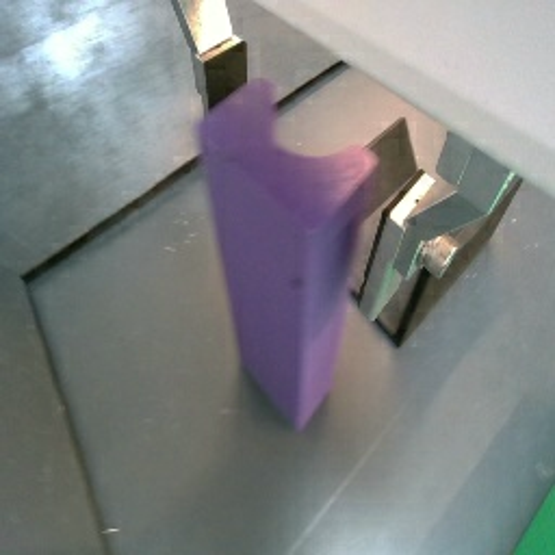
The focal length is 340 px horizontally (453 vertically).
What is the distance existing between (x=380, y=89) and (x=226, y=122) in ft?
1.046

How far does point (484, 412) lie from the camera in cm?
22.4

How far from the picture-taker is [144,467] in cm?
21.8

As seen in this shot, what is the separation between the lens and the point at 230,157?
118 mm

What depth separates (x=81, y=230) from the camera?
29.5 cm

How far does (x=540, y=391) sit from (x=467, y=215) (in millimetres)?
198

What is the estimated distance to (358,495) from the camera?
8.12 inches

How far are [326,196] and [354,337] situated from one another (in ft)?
0.520

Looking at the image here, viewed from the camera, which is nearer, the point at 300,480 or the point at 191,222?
the point at 300,480

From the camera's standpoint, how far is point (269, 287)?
14.4cm

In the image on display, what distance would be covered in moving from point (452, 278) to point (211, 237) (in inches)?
7.71

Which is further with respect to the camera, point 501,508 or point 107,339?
point 107,339

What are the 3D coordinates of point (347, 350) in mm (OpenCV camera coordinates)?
(56, 39, 249)

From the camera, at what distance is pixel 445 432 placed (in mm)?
220

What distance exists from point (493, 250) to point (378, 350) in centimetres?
12.7

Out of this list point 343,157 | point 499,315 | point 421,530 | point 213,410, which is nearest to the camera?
point 343,157

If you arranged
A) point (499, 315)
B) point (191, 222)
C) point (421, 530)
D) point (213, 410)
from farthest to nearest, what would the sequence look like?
point (191, 222), point (499, 315), point (213, 410), point (421, 530)

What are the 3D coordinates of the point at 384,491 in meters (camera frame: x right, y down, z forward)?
(0.070, 0.097, 0.207)

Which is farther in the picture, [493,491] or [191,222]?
[191,222]

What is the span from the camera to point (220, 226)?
15.2 centimetres

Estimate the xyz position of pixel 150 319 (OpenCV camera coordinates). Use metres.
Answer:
(-0.094, 0.024, 0.266)

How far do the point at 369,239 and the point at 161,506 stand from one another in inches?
8.33

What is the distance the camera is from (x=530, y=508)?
200 mm
